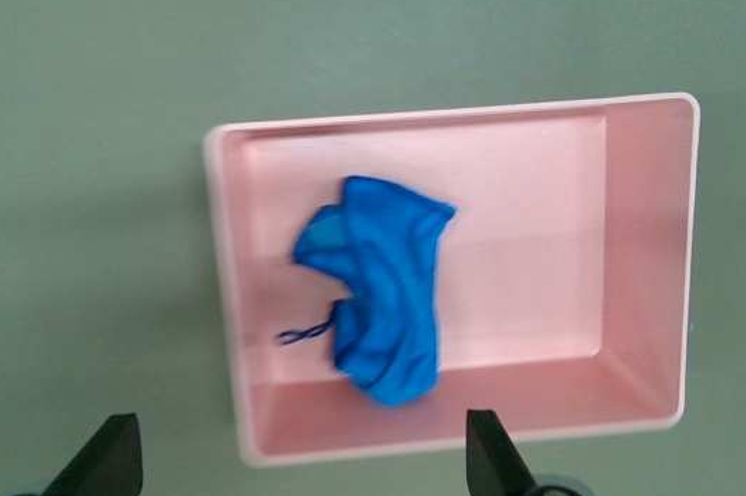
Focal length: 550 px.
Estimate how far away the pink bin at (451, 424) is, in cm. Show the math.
Physical size ≈ 32.9 cm
Edges: (224, 296), (690, 264)
Size in the image = √((690 - 224)² + (296 - 264)²) = 467 px
Depth = focal length × physical size / size in the image = 550 × 32.9 / 467 = 38.7 cm
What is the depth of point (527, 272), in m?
0.481
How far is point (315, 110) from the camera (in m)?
0.446
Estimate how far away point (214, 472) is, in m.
0.510
